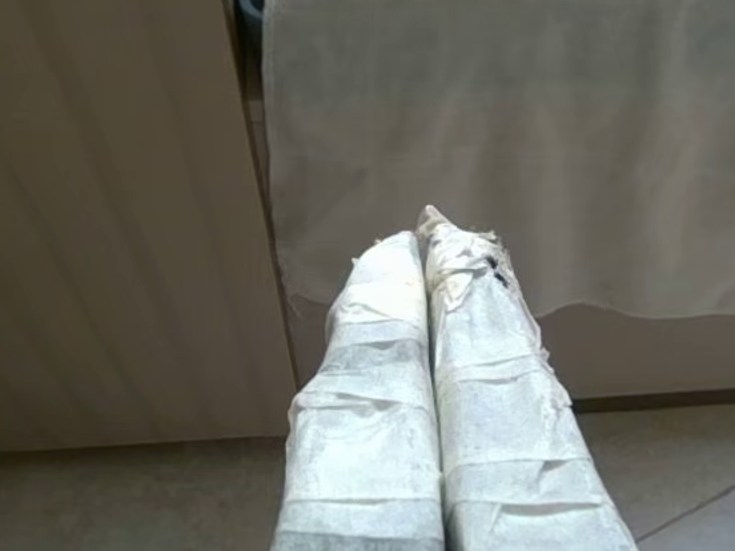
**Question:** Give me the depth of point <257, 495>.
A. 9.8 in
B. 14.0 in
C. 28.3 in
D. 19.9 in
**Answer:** C

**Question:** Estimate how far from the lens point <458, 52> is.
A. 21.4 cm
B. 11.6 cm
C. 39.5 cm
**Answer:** C

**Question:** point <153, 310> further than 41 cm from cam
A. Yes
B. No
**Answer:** A

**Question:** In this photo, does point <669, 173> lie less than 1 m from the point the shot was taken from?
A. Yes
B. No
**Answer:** A

